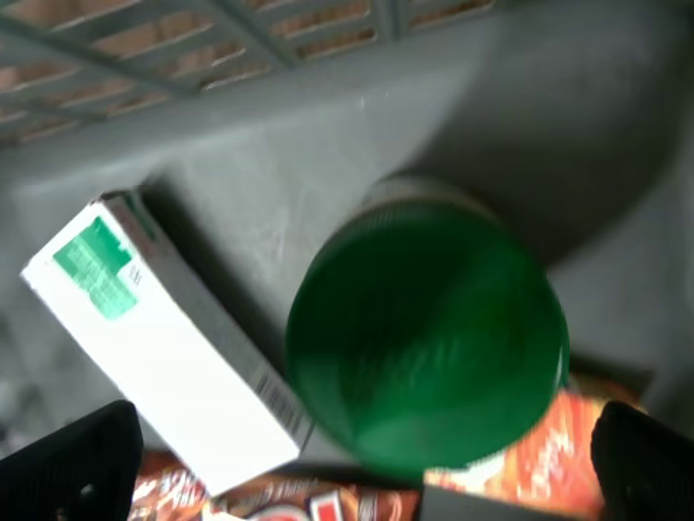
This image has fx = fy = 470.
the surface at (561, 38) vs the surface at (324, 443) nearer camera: The surface at (561, 38).
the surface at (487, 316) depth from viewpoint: 10 centimetres.
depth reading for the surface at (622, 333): 19 centimetres.
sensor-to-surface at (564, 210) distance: 18 centimetres.
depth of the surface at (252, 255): 20 centimetres.
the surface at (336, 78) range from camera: 17 centimetres.
